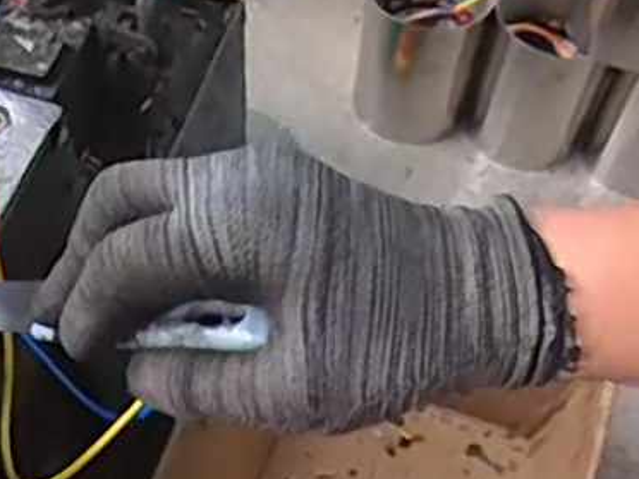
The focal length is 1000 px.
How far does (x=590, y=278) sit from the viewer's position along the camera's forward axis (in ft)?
1.02

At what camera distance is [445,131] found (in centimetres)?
112.6

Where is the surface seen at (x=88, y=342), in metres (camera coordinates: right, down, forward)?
(-0.073, 0.032, 0.311)

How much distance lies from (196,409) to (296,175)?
0.08 m

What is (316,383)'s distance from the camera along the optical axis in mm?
290

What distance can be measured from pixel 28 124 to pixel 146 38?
18.7 centimetres

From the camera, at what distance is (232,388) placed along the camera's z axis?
294 mm

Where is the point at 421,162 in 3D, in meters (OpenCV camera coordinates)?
(0.108, -0.081, 1.080)

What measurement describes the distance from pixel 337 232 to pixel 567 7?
0.82m

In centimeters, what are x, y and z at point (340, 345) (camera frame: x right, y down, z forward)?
(0.6, 3.1, 28.9)

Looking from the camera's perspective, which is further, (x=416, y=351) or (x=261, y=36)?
(x=261, y=36)

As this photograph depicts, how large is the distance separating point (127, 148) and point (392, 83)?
0.43 meters

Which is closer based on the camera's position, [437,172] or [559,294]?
[559,294]

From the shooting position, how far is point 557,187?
1.11 m

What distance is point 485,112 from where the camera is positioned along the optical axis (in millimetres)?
1101

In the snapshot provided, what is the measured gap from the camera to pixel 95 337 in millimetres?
311

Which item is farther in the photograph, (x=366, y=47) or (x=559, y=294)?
(x=366, y=47)

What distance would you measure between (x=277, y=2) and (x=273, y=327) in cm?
95.9

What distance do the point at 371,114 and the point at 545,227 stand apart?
2.623ft

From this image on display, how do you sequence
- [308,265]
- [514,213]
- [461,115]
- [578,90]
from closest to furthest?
[308,265]
[514,213]
[578,90]
[461,115]

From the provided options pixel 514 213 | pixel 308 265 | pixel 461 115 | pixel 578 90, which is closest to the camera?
pixel 308 265

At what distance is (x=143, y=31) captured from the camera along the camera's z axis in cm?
64.9

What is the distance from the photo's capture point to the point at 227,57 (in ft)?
2.71
